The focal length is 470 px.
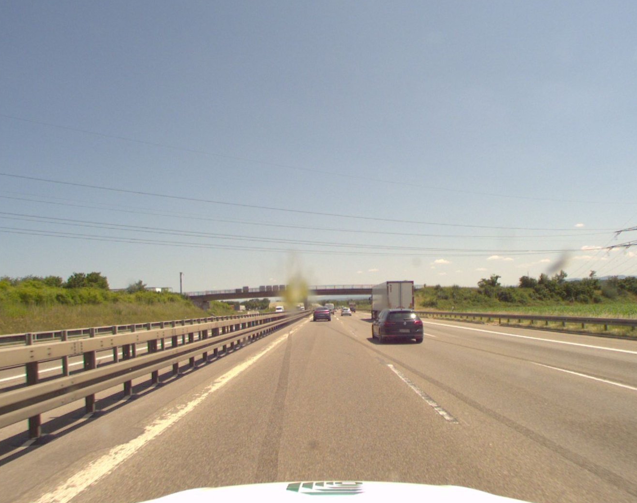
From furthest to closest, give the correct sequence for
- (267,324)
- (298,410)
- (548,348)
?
(267,324), (548,348), (298,410)

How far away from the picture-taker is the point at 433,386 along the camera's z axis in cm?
853

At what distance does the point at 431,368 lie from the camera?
1114cm

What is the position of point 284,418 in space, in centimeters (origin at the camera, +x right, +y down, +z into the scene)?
(-47, 228, 624)

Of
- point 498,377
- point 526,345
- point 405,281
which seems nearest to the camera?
point 498,377

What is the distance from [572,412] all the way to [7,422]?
684cm

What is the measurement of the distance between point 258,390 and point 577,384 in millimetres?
5940

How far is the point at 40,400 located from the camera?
197 inches

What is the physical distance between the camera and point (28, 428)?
5982 mm

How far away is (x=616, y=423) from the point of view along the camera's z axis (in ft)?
18.4

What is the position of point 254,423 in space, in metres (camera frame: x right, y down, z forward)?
(-0.84, 2.23, 5.91)

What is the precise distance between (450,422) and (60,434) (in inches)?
193

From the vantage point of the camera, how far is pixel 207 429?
558 cm

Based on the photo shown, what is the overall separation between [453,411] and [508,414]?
733 mm

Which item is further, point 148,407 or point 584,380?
point 584,380

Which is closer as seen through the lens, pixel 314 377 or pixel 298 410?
pixel 298 410

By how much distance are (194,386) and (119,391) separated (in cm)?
137

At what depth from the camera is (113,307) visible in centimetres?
6638

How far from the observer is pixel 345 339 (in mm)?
21176

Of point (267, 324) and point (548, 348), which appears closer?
point (548, 348)

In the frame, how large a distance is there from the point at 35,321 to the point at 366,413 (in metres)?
49.7

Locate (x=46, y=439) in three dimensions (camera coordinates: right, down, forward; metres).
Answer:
(-3.26, 2.21, 5.37)

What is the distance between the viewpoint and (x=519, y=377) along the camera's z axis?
9.23 m
